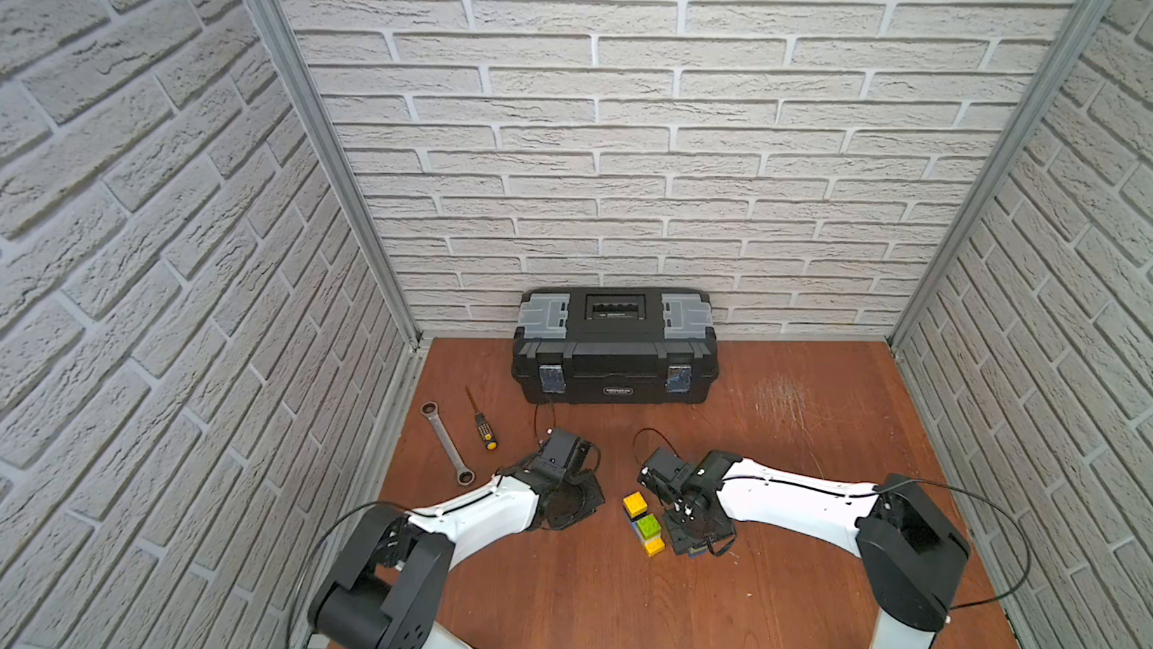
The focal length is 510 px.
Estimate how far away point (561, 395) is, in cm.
103.2
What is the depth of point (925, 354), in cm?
116.9
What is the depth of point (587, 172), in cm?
95.6
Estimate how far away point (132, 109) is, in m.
0.55
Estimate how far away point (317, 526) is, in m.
0.91
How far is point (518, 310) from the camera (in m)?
1.03
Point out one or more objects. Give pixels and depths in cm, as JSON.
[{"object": "silver combination wrench", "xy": [430, 410], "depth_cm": 108.2}, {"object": "yellow black screwdriver", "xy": [491, 442], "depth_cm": 102.0}, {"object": "black plastic toolbox", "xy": [572, 345], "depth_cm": 97.0}]
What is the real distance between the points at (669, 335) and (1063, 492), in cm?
68.0
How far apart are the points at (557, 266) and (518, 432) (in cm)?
37.1
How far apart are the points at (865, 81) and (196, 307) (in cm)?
102.8
